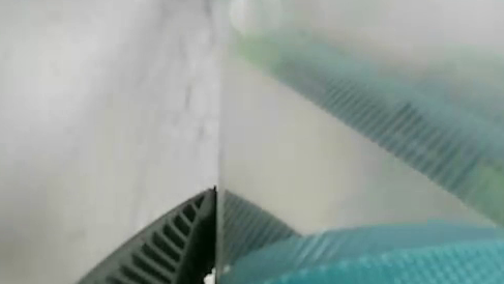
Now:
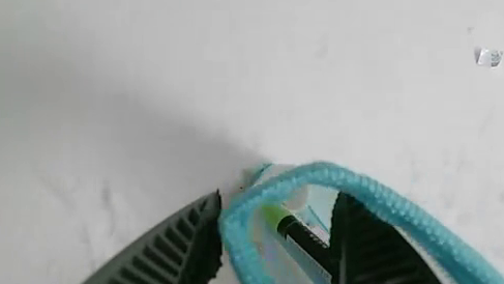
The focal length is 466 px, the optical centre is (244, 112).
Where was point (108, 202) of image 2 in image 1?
[185, 6]
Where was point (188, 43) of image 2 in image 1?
out of view
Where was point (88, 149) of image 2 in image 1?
out of view
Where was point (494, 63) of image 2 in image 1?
out of view
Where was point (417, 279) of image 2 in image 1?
on the gripper
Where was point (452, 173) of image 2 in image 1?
out of view
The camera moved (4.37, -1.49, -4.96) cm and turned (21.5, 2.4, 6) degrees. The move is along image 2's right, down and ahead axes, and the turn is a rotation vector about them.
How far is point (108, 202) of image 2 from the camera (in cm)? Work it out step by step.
In image 1: (185, 6)
Lens distortion: small
Without the rotation = (185, 6) rotated by (-21.5, -2.4, -6) degrees = (164, 191)
Shift in x = 164 - 108 = 56 px
Pixels from centre = 164 - 244 = -80 px
Depth = (focal length * move right - pixels from centre * move ahead) / shift = (466 * 4.37 - (-80) * (-4.96)) / 56 = (2036.42 - 396.8) / 56 = 1639.62 / 56 = 29.3 cm
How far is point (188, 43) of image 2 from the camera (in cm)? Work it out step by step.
In image 1: out of view, so can't triangulate
Depth ≈ 31.6 cm
